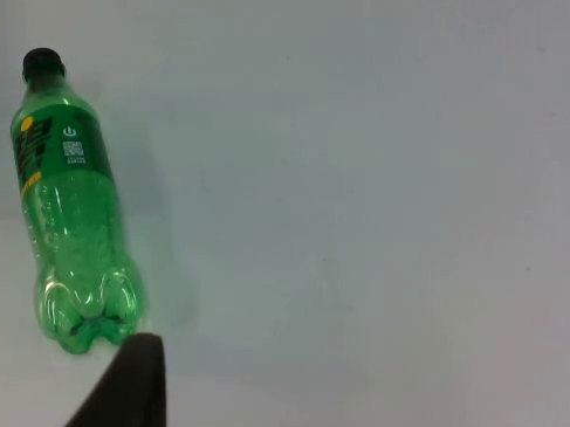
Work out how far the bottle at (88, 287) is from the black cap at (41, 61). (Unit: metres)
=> Looks like 0.207 m.
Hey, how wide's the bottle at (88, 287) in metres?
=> 0.058 m
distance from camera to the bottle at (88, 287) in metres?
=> Roughly 0.400 m.
